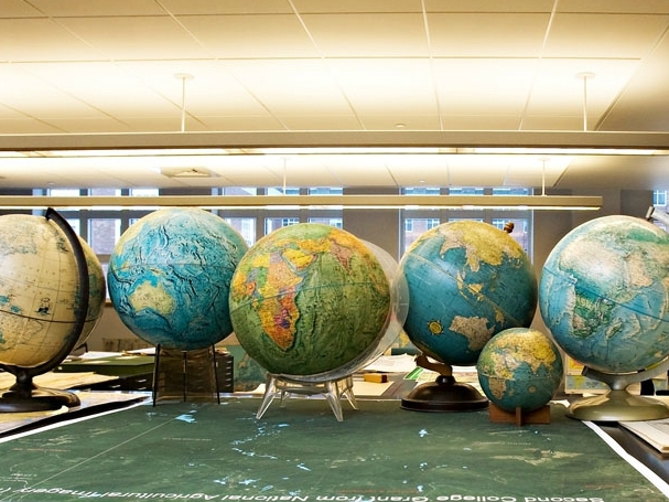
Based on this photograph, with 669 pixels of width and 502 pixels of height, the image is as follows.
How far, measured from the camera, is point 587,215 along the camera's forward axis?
43.8 ft

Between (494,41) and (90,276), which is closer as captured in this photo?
(90,276)

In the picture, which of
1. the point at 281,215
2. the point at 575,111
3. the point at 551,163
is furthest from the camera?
the point at 281,215

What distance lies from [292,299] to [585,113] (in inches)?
213

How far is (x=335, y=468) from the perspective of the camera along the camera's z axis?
145cm

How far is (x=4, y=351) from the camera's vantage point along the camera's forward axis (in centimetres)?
221

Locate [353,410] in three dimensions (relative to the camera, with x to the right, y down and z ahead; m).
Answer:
(0.06, 0.48, 2.22)

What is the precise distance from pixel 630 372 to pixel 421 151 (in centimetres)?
294

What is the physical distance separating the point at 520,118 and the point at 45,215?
601 centimetres

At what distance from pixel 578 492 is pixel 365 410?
102 centimetres

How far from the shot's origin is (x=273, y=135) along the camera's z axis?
4.64 meters

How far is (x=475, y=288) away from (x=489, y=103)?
17.0ft

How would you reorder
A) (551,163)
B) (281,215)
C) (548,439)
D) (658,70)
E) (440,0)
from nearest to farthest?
(548,439) → (440,0) → (658,70) → (551,163) → (281,215)

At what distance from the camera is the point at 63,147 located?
187 inches

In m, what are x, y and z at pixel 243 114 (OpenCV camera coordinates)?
(-0.92, -1.39, 7.62)

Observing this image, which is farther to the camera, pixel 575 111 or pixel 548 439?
pixel 575 111

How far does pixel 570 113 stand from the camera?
7.16 m

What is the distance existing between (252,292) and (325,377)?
12.6 inches

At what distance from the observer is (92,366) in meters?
4.98

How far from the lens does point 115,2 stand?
189 inches

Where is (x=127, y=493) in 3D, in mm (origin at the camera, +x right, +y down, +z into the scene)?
(-354, 415, 1297)

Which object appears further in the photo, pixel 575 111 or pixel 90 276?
pixel 575 111

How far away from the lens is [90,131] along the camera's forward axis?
28.2 ft
